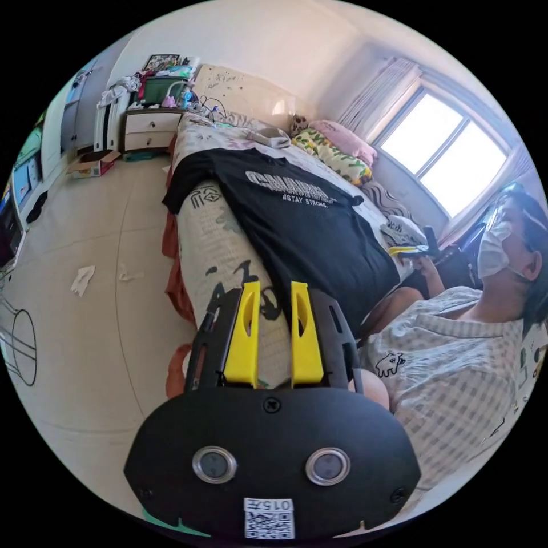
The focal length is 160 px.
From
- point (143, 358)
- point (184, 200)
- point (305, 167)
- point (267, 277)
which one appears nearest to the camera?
point (267, 277)

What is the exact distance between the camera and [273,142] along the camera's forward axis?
32.44 inches

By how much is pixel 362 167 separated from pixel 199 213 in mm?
1899

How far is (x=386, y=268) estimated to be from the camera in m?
0.53

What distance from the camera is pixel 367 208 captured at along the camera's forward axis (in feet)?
3.37

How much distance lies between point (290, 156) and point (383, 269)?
0.92m

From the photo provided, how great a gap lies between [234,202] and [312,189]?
1.438 feet

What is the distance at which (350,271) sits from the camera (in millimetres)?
357

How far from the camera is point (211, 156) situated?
41.4 centimetres

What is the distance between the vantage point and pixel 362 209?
89.6 centimetres

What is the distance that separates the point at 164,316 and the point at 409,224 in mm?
1339

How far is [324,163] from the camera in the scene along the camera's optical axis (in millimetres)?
1480

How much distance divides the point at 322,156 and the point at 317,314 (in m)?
2.04

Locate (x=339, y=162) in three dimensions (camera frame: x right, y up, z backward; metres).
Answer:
(0.707, 1.287, -1.416)

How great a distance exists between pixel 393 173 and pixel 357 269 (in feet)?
7.22

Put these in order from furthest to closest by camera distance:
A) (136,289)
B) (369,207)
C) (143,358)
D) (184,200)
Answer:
1. (369,207)
2. (136,289)
3. (143,358)
4. (184,200)

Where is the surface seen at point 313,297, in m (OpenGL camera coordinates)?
(0.024, -0.012, -0.102)

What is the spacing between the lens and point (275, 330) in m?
0.20

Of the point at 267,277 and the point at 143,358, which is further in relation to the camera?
the point at 143,358

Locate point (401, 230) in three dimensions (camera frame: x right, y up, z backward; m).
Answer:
(0.735, 0.285, -0.737)

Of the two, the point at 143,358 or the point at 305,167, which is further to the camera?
the point at 305,167

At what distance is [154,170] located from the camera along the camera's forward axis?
3.281 feet

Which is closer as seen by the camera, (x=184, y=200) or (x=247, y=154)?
(x=184, y=200)
